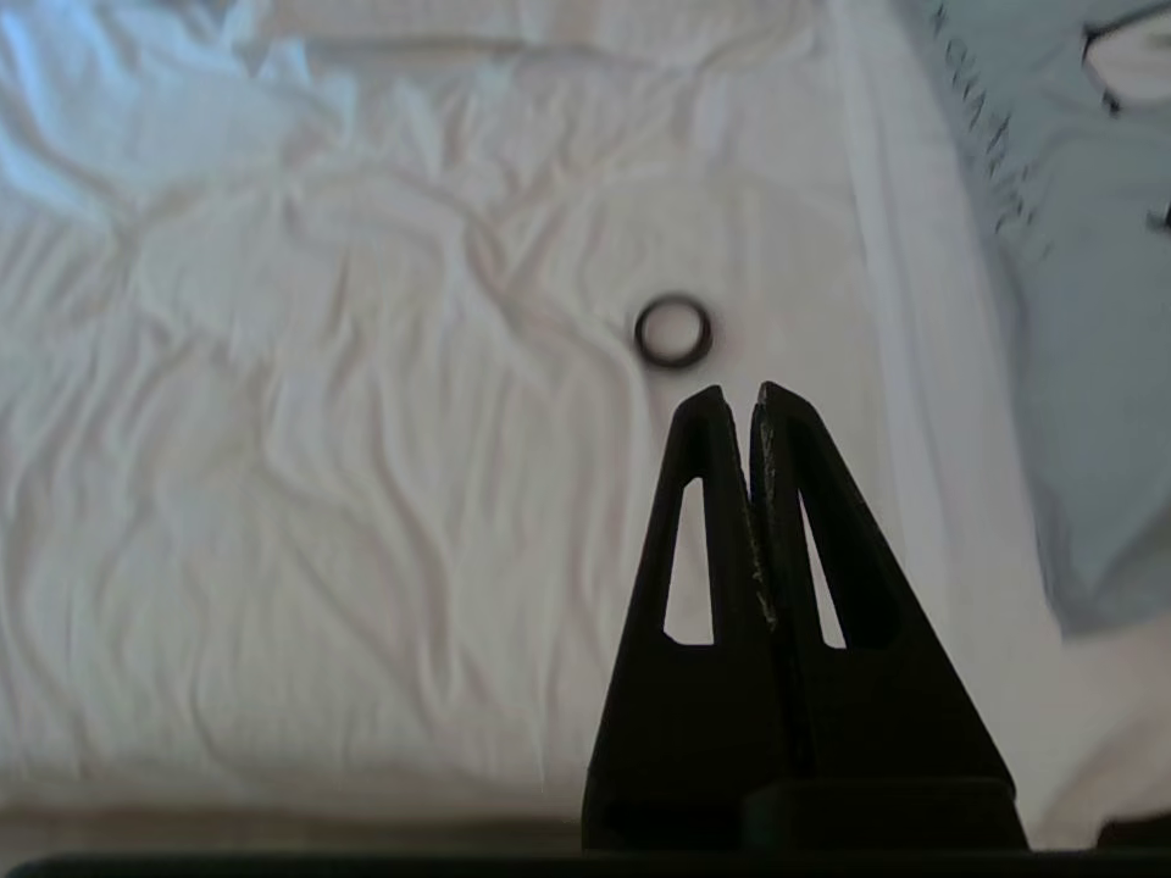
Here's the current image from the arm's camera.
Input: How wide must the gripper open to fit around the small black tape roll?
Output: Approximately 5.6 centimeters.
